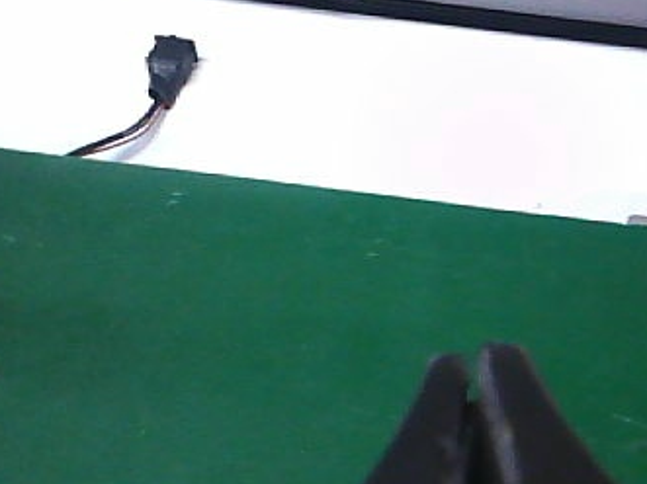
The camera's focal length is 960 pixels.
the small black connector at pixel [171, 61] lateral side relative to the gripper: left
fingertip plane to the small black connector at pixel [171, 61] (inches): 14.9
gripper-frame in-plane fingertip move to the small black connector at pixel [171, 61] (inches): left 6.1 and down 2.0
